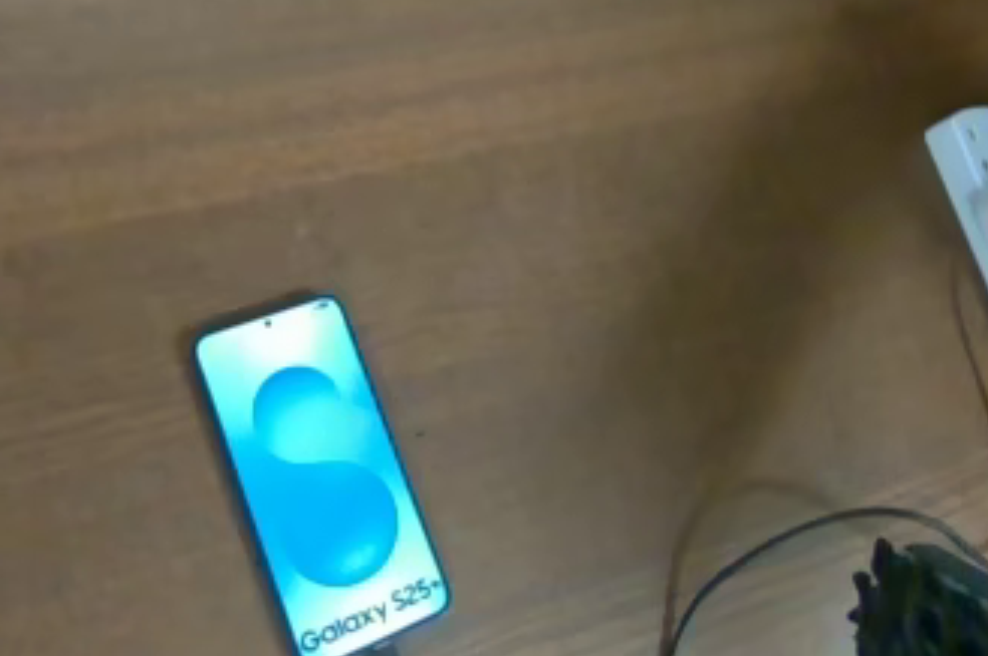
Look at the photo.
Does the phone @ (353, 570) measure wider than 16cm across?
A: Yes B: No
B
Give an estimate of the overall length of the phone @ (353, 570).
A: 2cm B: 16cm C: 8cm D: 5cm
B
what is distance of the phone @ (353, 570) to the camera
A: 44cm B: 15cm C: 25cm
A
